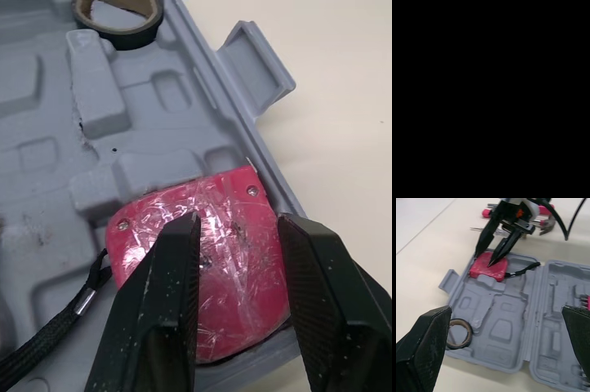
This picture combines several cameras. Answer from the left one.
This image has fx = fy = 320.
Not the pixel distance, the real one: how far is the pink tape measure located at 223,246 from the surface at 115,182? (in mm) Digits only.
48
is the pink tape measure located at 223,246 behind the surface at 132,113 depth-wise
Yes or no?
No
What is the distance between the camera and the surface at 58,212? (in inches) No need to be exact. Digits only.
5
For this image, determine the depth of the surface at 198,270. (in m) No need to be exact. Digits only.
0.09
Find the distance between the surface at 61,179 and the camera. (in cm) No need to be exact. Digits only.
13
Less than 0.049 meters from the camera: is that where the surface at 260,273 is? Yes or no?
No
